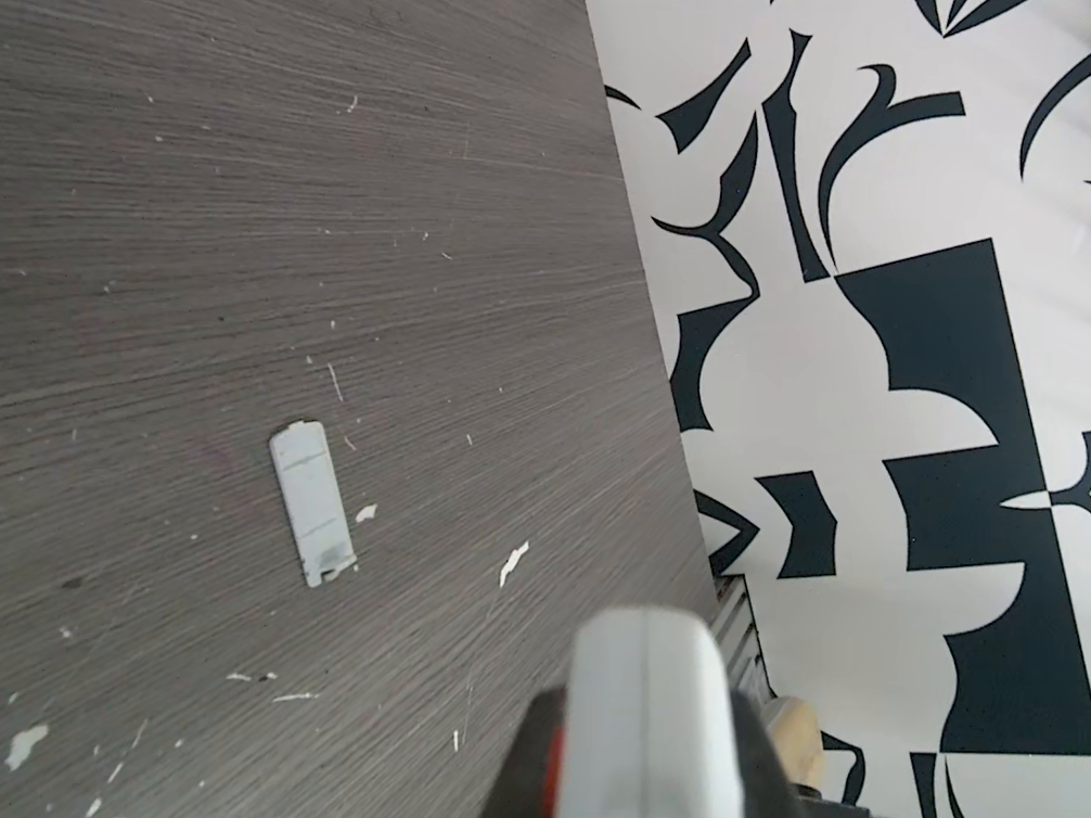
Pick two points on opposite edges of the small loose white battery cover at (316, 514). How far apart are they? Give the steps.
Real size ≈ 6.3 cm
Edge pixels: (292, 422), (333, 577)
Apparent size = √((333 - 292)² + (577 - 422)²) = 160 px
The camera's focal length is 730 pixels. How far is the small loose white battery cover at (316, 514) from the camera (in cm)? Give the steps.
Distance from the camera = focal length · real size / apparent size = 730 · 6.3 / 160 = 28.7 cm
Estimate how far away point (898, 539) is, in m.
0.672
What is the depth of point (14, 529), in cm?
21.2
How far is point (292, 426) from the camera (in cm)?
30.0
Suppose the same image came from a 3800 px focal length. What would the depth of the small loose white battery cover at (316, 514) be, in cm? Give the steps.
Distance from the camera = focal length · real size / apparent size = 3800 · 6.3 / 160 = 149.6 cm
